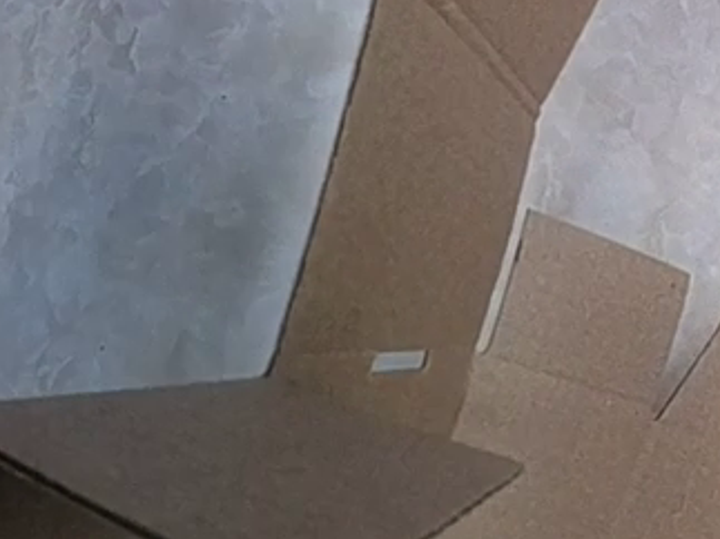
How far off is point (281, 63) from whoever took this picture? Use cm. Just the number. 37.0
Checking: how far is point (466, 350) from my camera right now? Use cm. Just the number. 19.8
i need the depth for point (605, 10)
Use cm. Just the number. 36.5
Pick the nearer of point (516, 393) and point (217, 185). point (516, 393)
Is point (663, 408) nearer the camera than point (290, 87) is? Yep
